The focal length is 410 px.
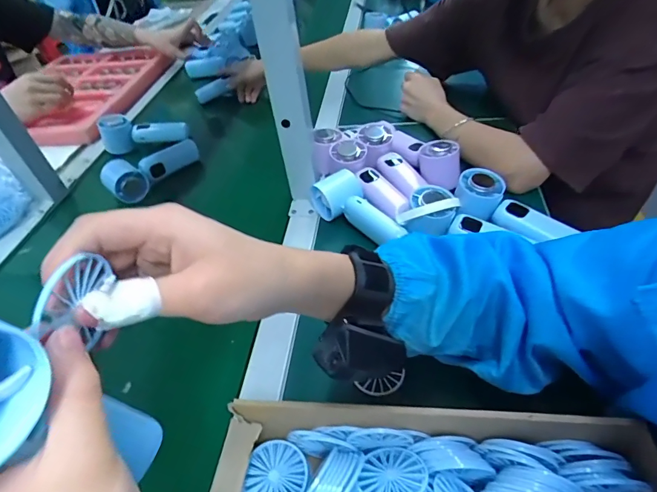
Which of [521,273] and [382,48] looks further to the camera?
[382,48]

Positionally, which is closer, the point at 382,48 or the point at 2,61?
the point at 382,48

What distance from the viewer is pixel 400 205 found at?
532 mm

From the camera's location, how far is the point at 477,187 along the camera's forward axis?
0.489 m

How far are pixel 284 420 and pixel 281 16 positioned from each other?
38.2 centimetres

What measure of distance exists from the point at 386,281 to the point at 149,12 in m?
1.466

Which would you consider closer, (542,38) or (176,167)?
(542,38)

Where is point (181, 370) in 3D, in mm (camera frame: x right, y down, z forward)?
(-110, 94, 307)

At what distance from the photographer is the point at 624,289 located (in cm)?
25.2

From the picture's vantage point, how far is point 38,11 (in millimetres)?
1002

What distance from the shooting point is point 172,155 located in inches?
26.52

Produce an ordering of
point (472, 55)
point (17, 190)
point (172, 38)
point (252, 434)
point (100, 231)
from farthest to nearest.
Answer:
point (172, 38) > point (472, 55) > point (17, 190) > point (252, 434) > point (100, 231)

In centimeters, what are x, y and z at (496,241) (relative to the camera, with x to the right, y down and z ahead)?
(13.8, -0.4, 33.5)

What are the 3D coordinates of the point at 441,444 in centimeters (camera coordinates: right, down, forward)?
(8.2, 14.4, 29.6)

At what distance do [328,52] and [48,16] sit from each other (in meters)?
0.757

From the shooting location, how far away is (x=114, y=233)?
0.629 ft

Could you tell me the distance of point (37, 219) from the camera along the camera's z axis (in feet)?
2.102

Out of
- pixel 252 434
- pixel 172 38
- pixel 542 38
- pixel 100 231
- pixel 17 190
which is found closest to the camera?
pixel 100 231

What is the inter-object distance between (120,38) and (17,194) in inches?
21.55

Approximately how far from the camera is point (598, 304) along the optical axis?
0.859 feet

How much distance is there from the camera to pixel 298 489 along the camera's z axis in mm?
306

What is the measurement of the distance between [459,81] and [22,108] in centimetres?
83.4

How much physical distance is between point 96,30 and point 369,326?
3.561ft
